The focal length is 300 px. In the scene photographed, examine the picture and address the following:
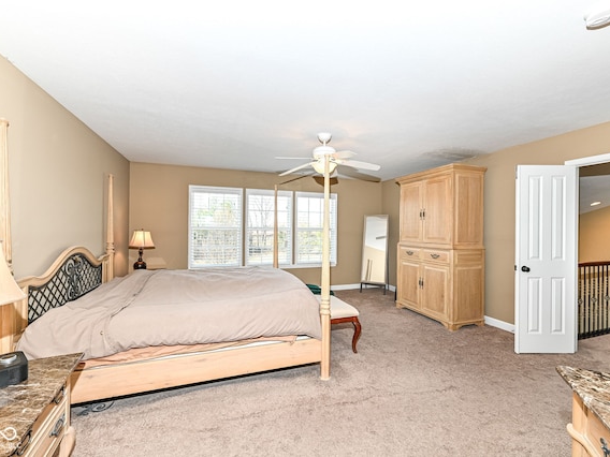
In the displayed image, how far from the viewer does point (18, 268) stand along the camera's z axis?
7.41ft

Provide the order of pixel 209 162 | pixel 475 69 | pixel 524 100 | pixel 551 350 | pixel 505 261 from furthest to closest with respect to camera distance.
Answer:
pixel 209 162 → pixel 505 261 → pixel 551 350 → pixel 524 100 → pixel 475 69

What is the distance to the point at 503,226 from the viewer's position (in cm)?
406

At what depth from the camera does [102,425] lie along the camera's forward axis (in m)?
2.15

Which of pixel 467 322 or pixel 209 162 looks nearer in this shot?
pixel 467 322

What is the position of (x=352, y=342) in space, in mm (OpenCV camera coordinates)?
(534, 1265, 3309)

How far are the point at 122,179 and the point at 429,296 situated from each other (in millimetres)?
5005

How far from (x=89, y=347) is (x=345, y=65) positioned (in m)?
2.61

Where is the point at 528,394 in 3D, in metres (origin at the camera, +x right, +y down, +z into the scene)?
(1.87, 1.38, 2.43)

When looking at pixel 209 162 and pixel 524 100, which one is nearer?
pixel 524 100

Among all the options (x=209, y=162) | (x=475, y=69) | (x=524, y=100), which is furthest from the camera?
(x=209, y=162)

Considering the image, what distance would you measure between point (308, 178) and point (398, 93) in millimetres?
3769

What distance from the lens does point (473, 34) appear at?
1.67m

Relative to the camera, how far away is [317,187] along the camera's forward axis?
6260 mm

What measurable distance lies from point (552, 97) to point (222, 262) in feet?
16.9

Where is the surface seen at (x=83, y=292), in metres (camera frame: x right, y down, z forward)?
(-2.22, 0.64, 3.11)

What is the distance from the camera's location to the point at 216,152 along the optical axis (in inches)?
175

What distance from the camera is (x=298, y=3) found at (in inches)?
57.7

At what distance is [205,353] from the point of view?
2.48 meters

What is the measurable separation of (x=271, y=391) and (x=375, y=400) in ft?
2.83

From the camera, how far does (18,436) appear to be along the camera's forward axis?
1034mm

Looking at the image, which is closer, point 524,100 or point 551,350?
point 524,100

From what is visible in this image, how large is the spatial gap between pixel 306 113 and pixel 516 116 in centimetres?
205
